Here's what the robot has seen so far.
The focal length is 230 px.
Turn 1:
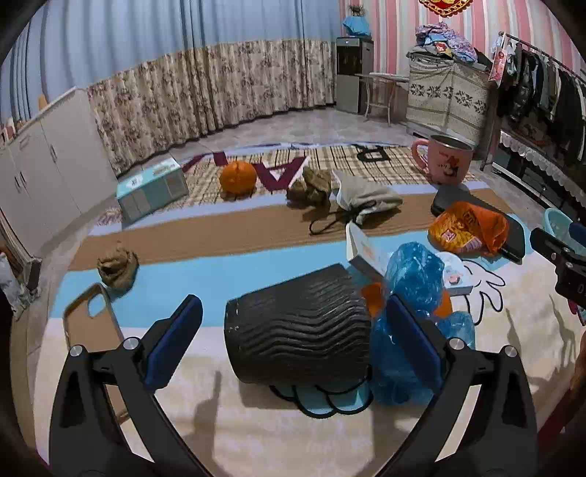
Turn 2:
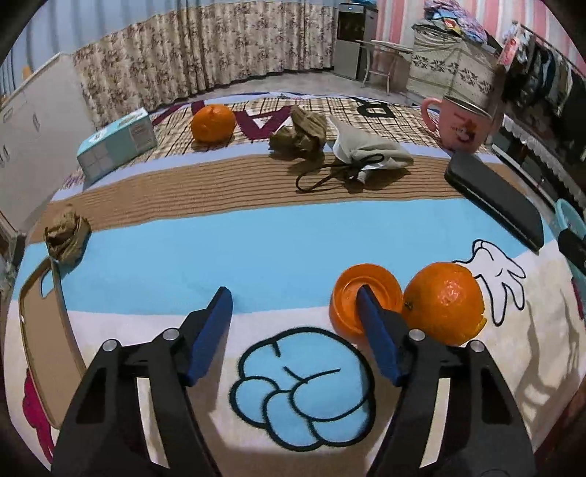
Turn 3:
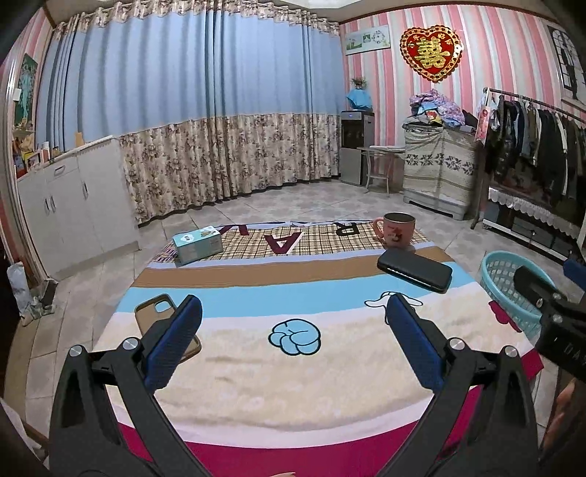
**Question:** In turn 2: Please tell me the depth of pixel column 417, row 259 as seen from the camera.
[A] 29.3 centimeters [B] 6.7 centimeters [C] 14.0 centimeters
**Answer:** C

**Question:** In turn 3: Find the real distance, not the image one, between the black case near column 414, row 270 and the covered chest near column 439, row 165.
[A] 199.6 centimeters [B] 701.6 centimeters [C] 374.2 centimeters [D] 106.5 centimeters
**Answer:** A

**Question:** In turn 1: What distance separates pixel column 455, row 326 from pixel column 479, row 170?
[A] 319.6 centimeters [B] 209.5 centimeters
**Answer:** B

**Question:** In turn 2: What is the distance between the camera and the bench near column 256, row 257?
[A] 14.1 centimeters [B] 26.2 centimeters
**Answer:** A

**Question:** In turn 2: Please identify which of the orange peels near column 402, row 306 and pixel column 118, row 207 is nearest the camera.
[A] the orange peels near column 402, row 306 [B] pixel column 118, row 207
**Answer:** A

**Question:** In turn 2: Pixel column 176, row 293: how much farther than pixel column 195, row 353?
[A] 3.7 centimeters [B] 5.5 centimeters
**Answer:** B

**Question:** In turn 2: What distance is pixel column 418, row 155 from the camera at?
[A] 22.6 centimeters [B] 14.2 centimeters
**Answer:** A

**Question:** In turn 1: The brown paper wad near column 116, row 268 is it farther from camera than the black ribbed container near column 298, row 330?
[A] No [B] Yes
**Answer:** B

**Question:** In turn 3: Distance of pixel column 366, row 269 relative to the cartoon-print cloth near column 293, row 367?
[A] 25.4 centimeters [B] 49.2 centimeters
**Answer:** A

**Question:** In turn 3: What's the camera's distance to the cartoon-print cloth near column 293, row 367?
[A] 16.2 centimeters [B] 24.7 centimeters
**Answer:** B

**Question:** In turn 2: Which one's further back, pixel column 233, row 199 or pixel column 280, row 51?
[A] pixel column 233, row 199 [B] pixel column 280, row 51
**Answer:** B

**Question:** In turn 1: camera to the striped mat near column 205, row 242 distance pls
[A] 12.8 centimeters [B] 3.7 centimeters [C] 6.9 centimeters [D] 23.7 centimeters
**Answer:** D

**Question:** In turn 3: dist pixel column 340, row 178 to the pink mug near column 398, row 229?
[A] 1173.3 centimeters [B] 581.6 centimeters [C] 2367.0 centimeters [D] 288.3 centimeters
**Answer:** D

